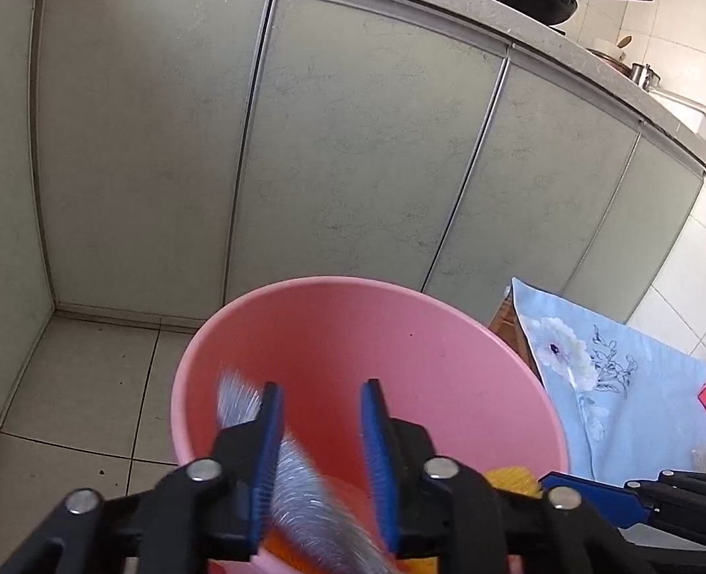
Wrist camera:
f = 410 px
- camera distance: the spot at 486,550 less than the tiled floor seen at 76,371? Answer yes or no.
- Yes
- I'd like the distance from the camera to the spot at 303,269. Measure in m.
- 0.776 m
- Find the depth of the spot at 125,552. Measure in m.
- 0.060 m
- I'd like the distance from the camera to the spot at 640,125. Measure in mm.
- 693 mm
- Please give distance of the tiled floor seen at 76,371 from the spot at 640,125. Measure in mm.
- 1301 mm
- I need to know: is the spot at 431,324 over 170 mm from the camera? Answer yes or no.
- Yes
